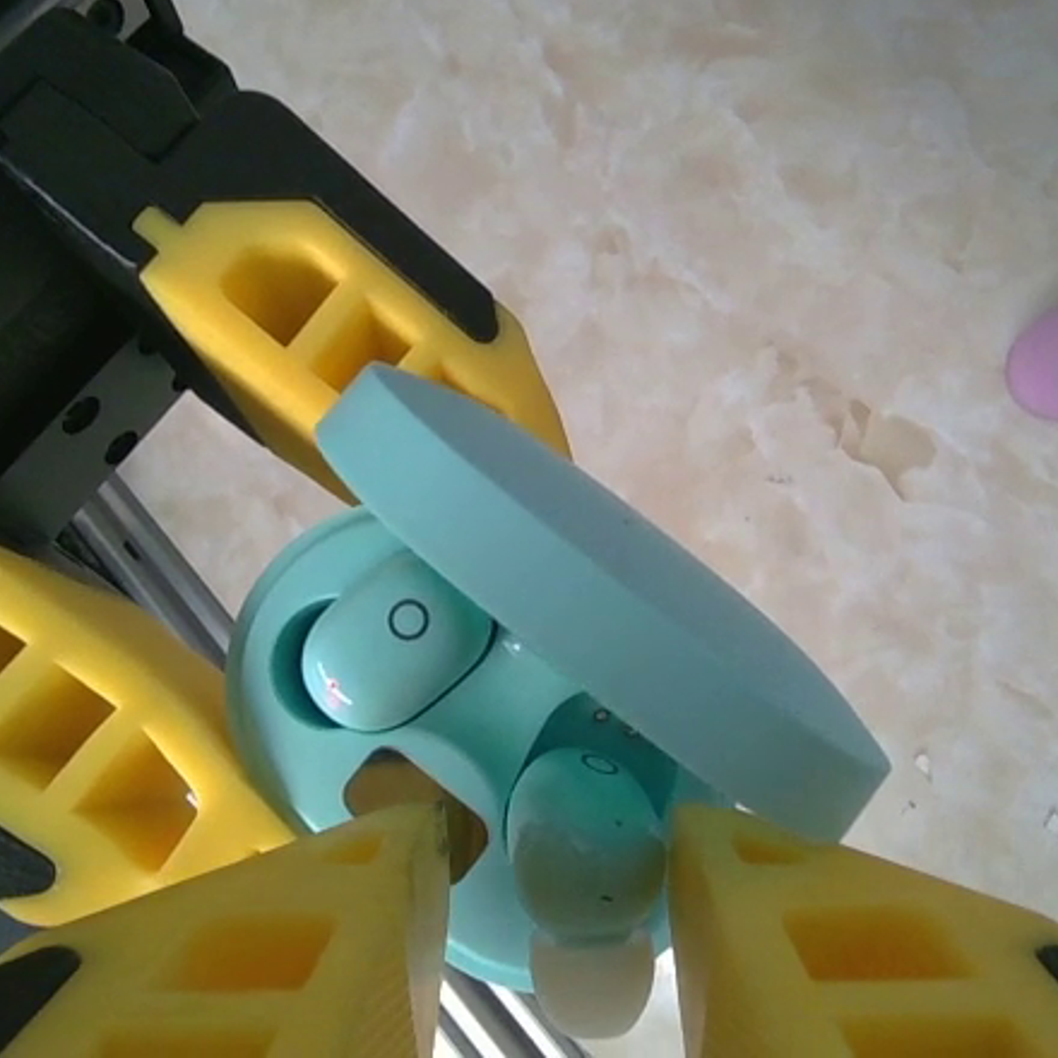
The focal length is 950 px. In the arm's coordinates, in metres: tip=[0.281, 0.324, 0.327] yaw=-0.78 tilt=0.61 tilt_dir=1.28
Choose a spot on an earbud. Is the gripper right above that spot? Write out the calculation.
Earbud: pixel (400, 636)
Spot straight below the gripper: (560, 848)
Error right in the picture ≈ -0.016 m
Error up in the picture ≈ 0.021 m
Picture right, in the arm's axes = (cos(yaw), sin(yaw)) = (cos(-0.78), sin(-0.78)) = (0.711, -0.703)
Picture up, in the arm's axes = (-sin(yaw), cos(yaw)) = (0.703, 0.711)
Move = error right × picture right + error up × picture up = -0.016 × (0.711, -0.703) + 0.021 × (0.703, 0.711) = (0.003, 0.026) m
Goal = tip + move = (0.281, 0.324) + (0.003, 0.026) = (0.284, 0.350) m
Length of the move = √(0.003² + 0.026²) = 0.026 m
Lined up (within 0.02 m)? 0.026 ≥ 0.02, so no
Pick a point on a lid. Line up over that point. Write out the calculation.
Lid: pixel (561, 563)
Spot straight below the gripper: (560, 848)
Error right in the picture ≈ 0.007 m
Error up in the picture ≈ 0.028 m
Picture right, in the arm's axes = (cos(yaw), sin(yaw)) = (cos(-0.78), sin(-0.78)) = (0.711, -0.703)
Picture up, in the arm's axes = (-sin(yaw), cos(yaw)) = (0.703, 0.711)
Move = error right × picture right + error up × picture up = 0.007 × (0.711, -0.703) + 0.028 × (0.703, 0.711) = (0.025, 0.015) m
Goal = tip + move = (0.281, 0.324) + (0.025, 0.015) = (0.306, 0.339) m
Length of the move = √(0.025² + 0.015²) = 0.029 m
Already lined up (within 0.02 m)? 0.029 ≥ 0.02, so no
